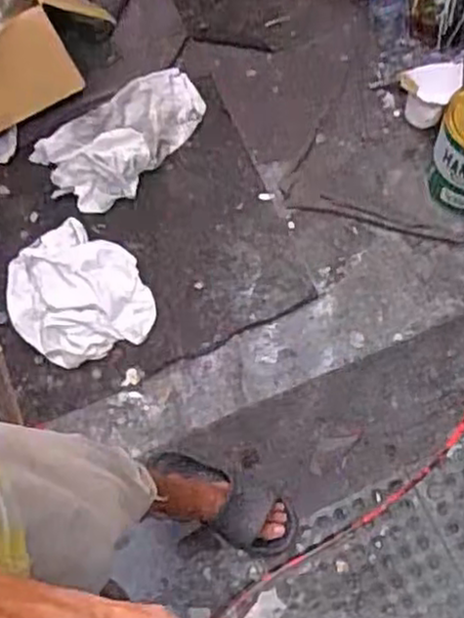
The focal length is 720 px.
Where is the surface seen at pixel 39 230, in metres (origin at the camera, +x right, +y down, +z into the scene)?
(-0.386, -0.158, 1.539)

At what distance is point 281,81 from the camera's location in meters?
1.607

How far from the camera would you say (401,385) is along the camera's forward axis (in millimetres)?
1275

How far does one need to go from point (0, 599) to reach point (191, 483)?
0.874 metres

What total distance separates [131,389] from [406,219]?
2.013ft

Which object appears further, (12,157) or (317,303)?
(12,157)

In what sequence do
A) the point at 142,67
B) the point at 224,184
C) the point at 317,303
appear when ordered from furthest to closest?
the point at 142,67 > the point at 224,184 > the point at 317,303

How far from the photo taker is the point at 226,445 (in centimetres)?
126.6

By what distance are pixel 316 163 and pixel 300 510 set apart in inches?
27.00

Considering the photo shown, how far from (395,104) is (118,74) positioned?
64.1cm

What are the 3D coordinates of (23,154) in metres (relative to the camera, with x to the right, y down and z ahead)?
(-0.419, -0.315, 1.552)

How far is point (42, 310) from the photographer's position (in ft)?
4.545

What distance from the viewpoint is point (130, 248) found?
1.440 m

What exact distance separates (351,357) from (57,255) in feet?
1.928

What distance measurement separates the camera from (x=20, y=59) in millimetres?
1483

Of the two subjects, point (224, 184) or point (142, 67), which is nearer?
point (224, 184)

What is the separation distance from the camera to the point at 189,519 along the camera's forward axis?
119.8 centimetres

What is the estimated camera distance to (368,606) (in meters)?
1.128

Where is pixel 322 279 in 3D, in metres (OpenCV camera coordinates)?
(0.176, -0.055, 1.361)

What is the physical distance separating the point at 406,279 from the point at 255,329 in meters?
0.303

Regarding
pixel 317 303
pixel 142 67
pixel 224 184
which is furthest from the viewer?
pixel 142 67

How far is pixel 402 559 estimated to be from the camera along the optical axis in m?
1.148
